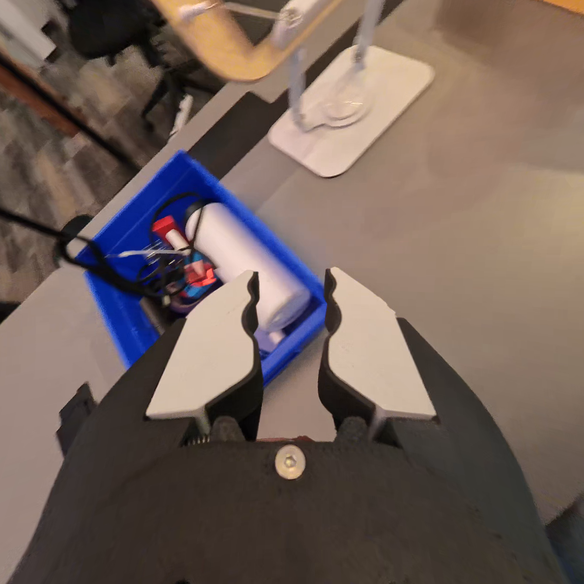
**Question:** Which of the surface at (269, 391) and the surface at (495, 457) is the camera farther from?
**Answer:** surface at (269, 391)

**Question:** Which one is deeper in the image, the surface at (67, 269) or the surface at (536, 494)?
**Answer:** surface at (67, 269)

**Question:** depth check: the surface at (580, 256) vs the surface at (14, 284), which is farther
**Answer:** surface at (14, 284)

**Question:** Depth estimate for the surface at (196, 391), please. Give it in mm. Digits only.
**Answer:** 67

